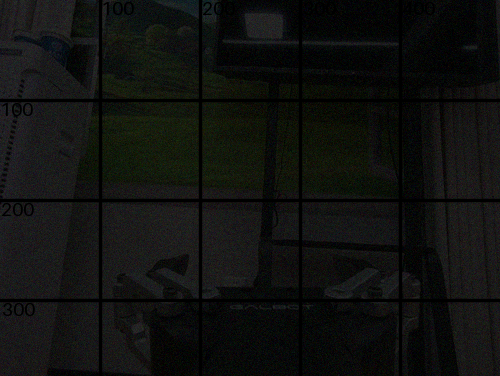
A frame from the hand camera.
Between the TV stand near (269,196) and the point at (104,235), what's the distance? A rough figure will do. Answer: 67 cm
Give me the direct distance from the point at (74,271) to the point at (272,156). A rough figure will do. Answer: 88 cm
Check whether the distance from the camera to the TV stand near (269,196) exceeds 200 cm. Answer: no
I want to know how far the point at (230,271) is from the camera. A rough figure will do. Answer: 118 cm
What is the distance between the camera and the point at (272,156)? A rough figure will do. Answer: 112 cm
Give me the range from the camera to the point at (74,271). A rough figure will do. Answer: 118 cm
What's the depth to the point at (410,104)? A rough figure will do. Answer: 112 cm
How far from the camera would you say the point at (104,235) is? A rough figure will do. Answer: 120 cm
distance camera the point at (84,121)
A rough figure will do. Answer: 105 cm
